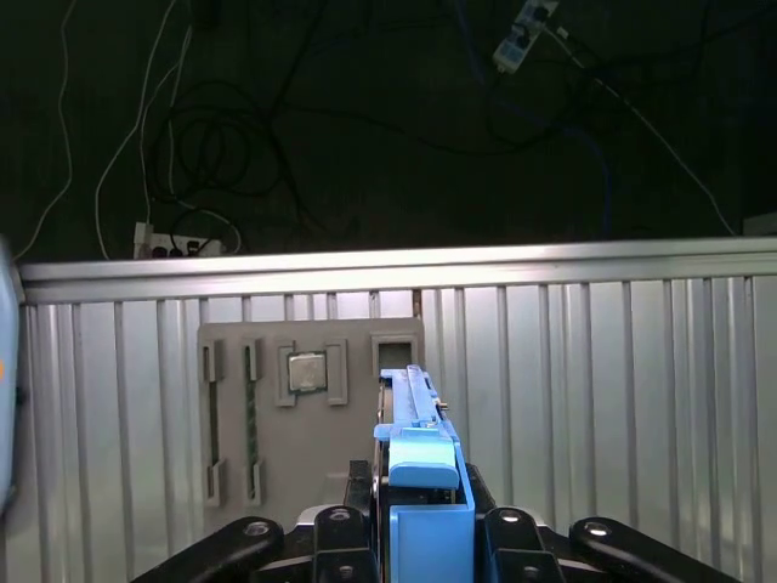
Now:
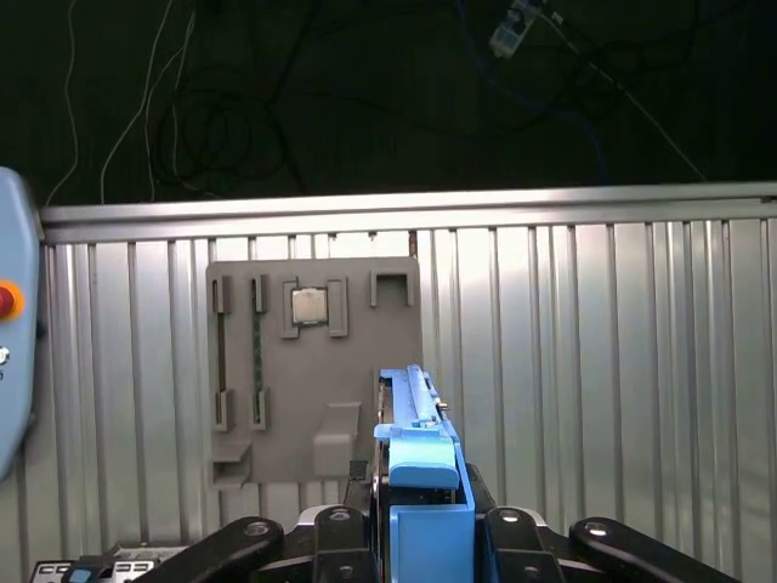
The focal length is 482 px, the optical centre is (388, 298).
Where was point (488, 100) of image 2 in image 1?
[492, 116]
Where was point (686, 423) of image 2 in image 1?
[706, 491]
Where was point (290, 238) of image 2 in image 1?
[287, 298]
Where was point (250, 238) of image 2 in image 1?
[244, 298]
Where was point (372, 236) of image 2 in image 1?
[373, 295]
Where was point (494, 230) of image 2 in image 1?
[504, 288]
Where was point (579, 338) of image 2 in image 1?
[593, 402]
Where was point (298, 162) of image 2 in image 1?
[296, 180]
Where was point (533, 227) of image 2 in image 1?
[545, 285]
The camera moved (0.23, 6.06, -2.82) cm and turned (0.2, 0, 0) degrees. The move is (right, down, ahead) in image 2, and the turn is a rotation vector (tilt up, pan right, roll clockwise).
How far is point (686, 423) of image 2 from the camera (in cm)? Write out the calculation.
Match in image 1: (706, 491)
Lens distortion: small
With the camera's turn undone = (706, 491) rotated by (-0.2, 0, 0) degrees = (706, 493)
Disparity in y = 493 − 423 = 70 px
Pixels from centre = 493 − 298 = 195 px
Depth = (focal length × move down − pixels from centre × move ahead) / disparity = (482 × 6.06 − 195 × (-2.82)) / 70 = (2920.92 − (-549.9)) / 70 = 3470.82 / 70 = 49.6 cm
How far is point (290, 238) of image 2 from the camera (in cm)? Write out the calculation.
Match in image 1: (287, 298)
Lens distortion: small
With the camera's turn undone = (287, 298) rotated by (-0.2, 0, 0) degrees = (287, 300)
Disparity in y = 300 − 238 = 62 px
Pixels from centre = 300 − 298 = 2 px
Depth = (focal length × move down − pixels from centre × move ahead) / disparity = (482 × 6.06 − 2 × (-2.82)) / 62 = (2920.92 − (-5.64)) / 62 = 2926.56 / 62 = 47.2 cm
